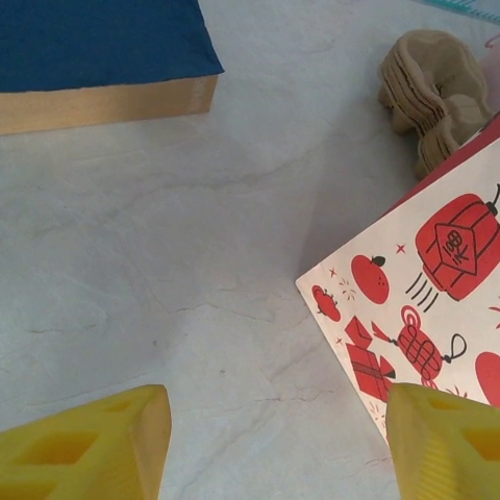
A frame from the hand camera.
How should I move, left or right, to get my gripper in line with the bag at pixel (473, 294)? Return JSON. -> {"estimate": "right"}
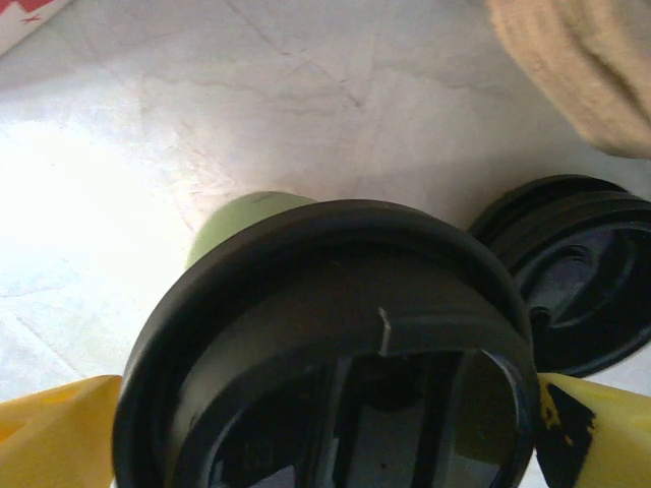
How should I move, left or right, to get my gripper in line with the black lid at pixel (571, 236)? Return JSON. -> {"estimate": "right"}
